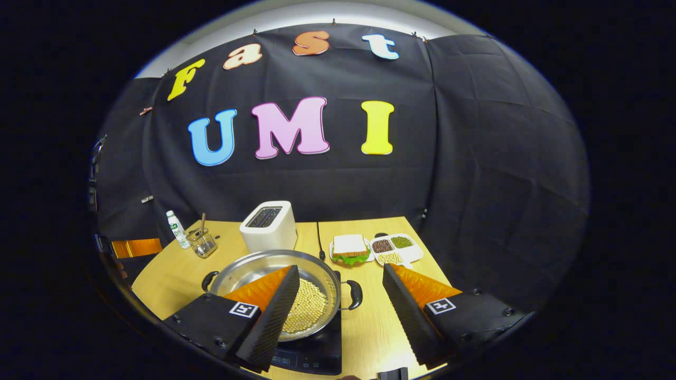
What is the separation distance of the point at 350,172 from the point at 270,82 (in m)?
0.646

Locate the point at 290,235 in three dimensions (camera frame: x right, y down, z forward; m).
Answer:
(-0.161, 0.156, 0.533)

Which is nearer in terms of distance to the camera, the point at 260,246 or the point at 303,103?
the point at 260,246

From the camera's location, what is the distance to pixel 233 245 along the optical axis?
1.869 ft

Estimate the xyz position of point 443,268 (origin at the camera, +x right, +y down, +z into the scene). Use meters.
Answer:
(0.635, 0.506, 0.783)

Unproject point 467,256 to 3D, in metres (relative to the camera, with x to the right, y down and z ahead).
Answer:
(0.668, 0.366, 0.627)

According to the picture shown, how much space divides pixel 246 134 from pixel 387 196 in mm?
801

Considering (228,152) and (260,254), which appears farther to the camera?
(228,152)

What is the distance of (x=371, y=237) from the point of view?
59.4 cm

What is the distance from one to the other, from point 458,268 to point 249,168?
126.5cm

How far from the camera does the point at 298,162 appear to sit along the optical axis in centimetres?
75.5

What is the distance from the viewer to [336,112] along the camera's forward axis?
67.7 cm

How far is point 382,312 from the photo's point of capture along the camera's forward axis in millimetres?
288

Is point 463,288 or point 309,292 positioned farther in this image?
point 463,288

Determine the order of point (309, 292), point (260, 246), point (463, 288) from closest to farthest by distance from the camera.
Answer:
point (309, 292) → point (260, 246) → point (463, 288)

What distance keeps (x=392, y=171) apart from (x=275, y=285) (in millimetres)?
819

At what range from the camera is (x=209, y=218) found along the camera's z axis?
2.603ft

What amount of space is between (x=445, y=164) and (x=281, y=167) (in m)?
0.834

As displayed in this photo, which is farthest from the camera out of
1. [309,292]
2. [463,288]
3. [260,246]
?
[463,288]

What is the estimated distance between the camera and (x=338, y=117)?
688mm

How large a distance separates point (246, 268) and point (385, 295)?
35.2 cm

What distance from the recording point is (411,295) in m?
0.080

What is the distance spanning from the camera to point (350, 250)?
472 mm
